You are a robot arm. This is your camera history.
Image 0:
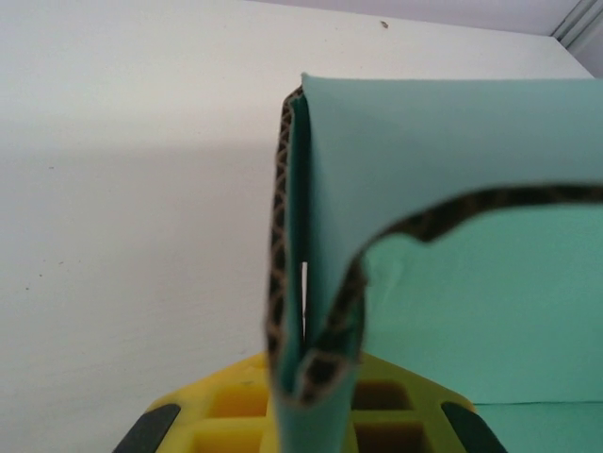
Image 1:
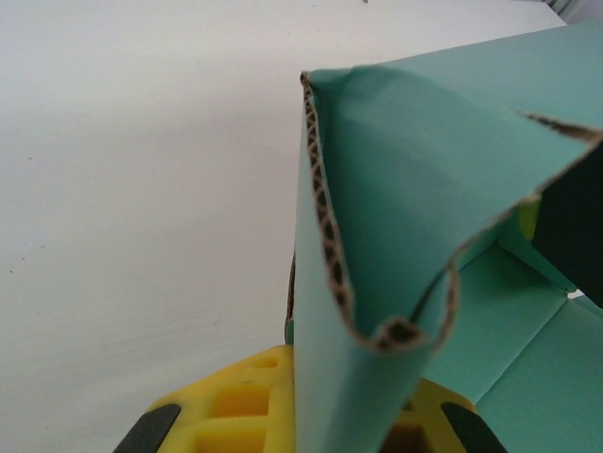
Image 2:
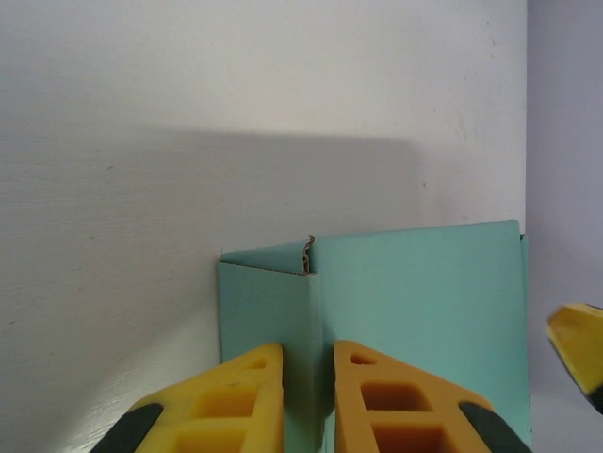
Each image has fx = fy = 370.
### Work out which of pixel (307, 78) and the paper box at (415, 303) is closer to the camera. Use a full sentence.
Of the paper box at (415, 303) and pixel (307, 78), the one nearer the lens is the paper box at (415, 303).

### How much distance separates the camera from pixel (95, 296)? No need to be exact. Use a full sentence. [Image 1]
Relative to the camera, pixel (95, 296) sits at a depth of 0.21 meters.

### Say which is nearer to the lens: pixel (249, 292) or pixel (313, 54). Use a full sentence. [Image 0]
Depth-wise, of pixel (249, 292) and pixel (313, 54), the nearer is pixel (249, 292).

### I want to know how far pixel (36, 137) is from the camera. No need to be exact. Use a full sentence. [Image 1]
Seen from the camera, pixel (36, 137) lies at a depth of 0.25 meters.

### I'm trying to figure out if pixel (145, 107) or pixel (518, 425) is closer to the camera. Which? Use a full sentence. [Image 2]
Comparing pixel (145, 107) and pixel (518, 425), the smaller distance from the camera belongs to pixel (145, 107).

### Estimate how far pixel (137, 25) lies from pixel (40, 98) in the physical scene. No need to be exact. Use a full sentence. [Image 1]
The vector from pixel (40, 98) to pixel (137, 25) has a length of 0.12 meters.

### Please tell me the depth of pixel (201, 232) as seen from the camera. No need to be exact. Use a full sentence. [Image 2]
Relative to the camera, pixel (201, 232) sits at a depth of 0.11 meters.

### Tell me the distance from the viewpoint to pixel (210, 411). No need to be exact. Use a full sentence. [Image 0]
Seen from the camera, pixel (210, 411) lies at a depth of 0.06 meters.

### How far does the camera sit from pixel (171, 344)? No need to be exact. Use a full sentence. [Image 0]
The depth of pixel (171, 344) is 0.19 meters.

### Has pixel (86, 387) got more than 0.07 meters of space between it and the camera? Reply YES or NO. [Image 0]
YES

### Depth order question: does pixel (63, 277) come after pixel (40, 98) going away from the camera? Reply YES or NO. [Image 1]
NO

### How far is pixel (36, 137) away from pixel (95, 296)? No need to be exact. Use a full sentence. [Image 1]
The segment joining pixel (36, 137) and pixel (95, 296) has a length of 0.12 meters.

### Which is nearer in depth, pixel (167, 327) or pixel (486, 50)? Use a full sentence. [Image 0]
In the depth comparison of pixel (167, 327) and pixel (486, 50), the closer one is pixel (167, 327).

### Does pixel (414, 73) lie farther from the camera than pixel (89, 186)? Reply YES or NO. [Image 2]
YES

